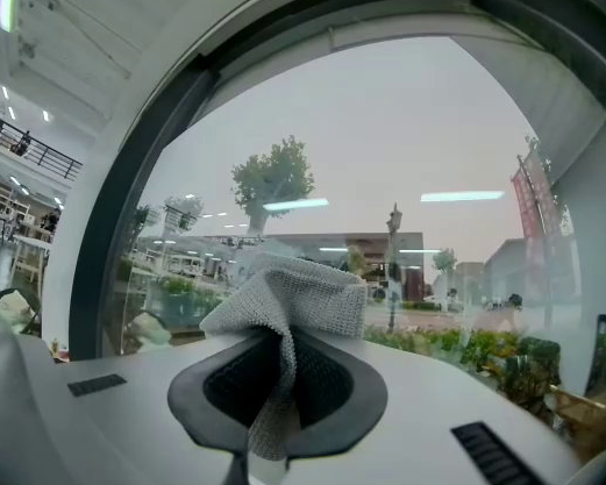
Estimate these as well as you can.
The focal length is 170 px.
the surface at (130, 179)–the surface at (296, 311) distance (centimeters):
84.7
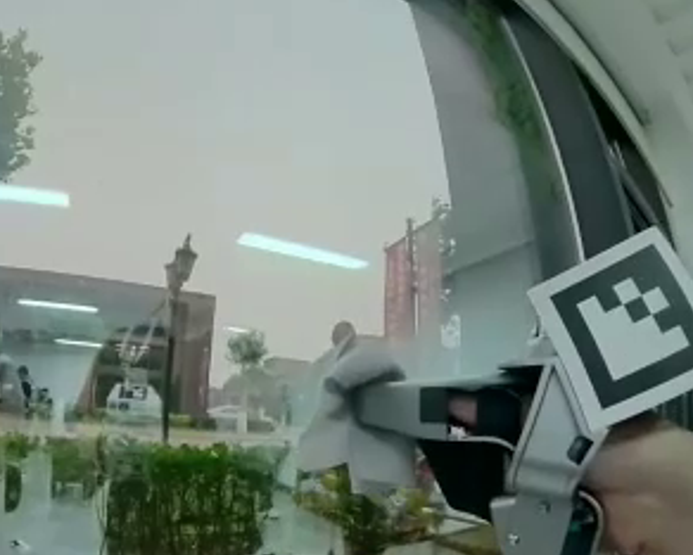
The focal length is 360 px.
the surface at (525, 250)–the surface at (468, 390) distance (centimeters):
85.5
